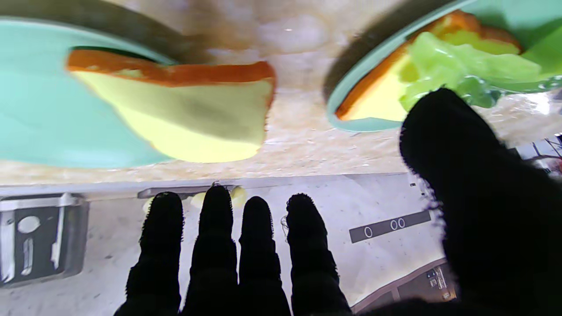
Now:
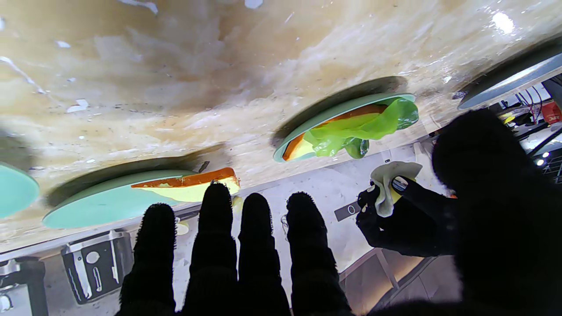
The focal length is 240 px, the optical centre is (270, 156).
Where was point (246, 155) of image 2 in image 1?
[281, 97]
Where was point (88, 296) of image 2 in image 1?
[7, 277]
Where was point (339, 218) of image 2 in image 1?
[353, 240]
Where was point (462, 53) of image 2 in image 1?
out of view
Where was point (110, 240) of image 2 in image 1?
[61, 207]
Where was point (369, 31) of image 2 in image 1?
out of view
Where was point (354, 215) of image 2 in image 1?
[371, 239]
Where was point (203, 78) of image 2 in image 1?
out of view
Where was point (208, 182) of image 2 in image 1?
[221, 84]
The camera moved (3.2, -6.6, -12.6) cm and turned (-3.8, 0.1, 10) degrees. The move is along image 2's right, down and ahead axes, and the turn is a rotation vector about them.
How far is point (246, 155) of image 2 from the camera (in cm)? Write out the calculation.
Match in image 1: (281, 97)
Lens distortion: small
Corrected for the turn = (281, 97) rotated by (3.8, -0.1, -10) degrees = (269, 79)
Parallax in y = 79 - 155 = -76 px
Pixels from centre = 79 - 156 = -77 px
Depth = (focal length * move down - pixels from centre * move ahead) / parallax = (240 * (-6.6) - (-77) * (-12.6)) / (-76) = (-1584 - 970.2) / (-76) = -2554.2 / (-76) = 33.6 cm
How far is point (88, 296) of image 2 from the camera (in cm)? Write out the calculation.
Match in image 1: (7, 277)
Lens distortion: too large to triangulate
Depth by eye: about 41.7 cm
